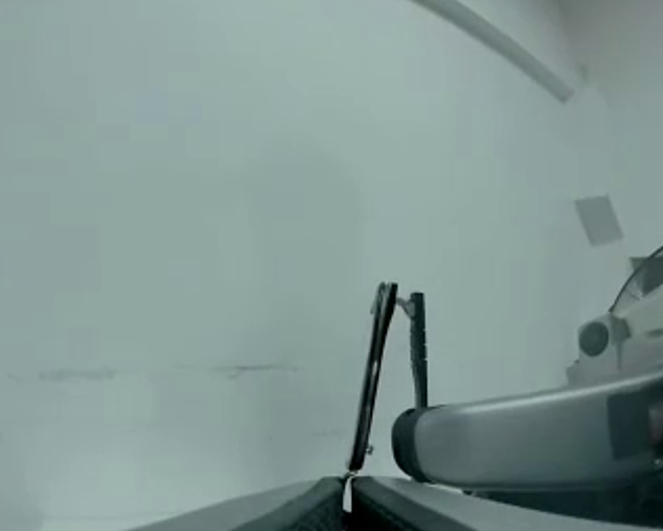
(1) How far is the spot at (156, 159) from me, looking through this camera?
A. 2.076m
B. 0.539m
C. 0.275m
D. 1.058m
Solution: B. 0.539m
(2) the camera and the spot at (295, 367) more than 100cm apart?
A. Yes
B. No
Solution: B. No
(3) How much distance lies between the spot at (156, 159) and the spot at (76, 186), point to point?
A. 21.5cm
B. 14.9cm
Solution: B. 14.9cm
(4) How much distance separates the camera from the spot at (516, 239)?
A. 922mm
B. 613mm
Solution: A. 922mm
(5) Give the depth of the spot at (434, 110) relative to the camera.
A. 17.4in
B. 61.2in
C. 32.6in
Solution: C. 32.6in
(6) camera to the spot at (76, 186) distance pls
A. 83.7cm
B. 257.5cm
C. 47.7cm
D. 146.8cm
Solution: C. 47.7cm
